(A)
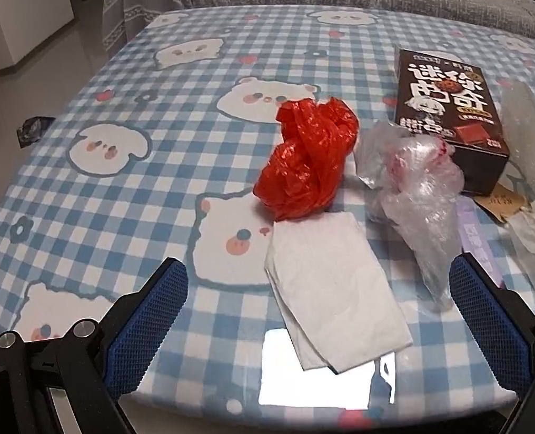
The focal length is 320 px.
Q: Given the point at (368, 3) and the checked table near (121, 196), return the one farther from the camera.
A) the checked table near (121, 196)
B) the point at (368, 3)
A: B) the point at (368, 3)
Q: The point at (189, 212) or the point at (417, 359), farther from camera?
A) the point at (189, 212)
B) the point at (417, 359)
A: A) the point at (189, 212)
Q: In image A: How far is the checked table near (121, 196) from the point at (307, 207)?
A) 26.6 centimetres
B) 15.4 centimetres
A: B) 15.4 centimetres
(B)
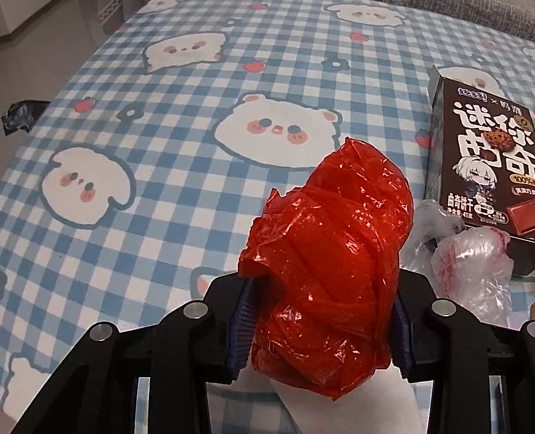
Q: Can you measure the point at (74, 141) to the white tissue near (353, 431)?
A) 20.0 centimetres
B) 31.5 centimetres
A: B) 31.5 centimetres
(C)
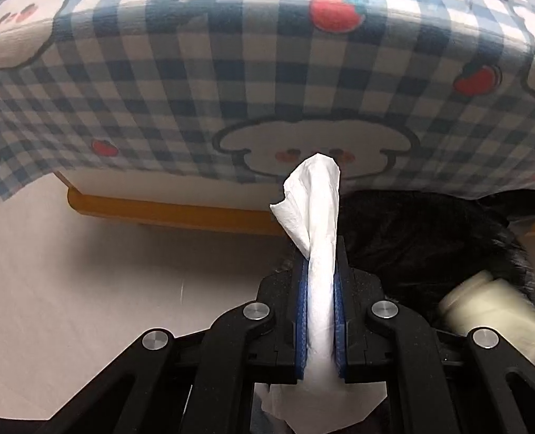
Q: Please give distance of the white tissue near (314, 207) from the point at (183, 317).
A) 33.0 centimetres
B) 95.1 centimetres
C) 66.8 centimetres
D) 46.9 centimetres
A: D) 46.9 centimetres
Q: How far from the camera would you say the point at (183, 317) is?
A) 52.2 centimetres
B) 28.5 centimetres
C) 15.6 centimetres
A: A) 52.2 centimetres
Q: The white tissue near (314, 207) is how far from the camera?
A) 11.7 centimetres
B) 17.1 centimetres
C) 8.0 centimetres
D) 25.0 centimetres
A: A) 11.7 centimetres
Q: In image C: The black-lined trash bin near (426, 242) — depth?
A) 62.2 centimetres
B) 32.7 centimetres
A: B) 32.7 centimetres
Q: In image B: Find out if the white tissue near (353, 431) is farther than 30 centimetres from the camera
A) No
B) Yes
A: A) No
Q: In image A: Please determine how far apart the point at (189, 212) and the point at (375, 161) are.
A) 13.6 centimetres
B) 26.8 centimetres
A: A) 13.6 centimetres
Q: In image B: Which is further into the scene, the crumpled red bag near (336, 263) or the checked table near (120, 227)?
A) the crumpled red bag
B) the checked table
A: B) the checked table
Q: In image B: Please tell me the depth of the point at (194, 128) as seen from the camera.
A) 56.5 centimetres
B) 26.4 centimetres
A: B) 26.4 centimetres
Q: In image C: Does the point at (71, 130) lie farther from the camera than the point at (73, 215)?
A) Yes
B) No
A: B) No
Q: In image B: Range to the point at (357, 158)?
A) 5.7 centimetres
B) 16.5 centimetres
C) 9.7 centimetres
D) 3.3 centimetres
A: C) 9.7 centimetres
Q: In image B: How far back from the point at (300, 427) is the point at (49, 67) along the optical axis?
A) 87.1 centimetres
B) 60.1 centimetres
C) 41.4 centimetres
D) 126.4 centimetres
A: D) 126.4 centimetres
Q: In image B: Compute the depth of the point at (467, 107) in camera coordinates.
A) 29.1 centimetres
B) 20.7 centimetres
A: B) 20.7 centimetres
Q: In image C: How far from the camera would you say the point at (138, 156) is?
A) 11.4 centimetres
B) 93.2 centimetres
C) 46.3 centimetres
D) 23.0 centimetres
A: D) 23.0 centimetres
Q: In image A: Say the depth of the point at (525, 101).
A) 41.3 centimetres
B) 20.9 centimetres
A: B) 20.9 centimetres
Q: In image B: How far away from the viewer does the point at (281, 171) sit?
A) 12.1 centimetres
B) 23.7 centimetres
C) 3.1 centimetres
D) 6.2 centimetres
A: B) 23.7 centimetres
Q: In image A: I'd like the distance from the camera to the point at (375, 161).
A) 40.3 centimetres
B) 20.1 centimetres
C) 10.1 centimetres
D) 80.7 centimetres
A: B) 20.1 centimetres
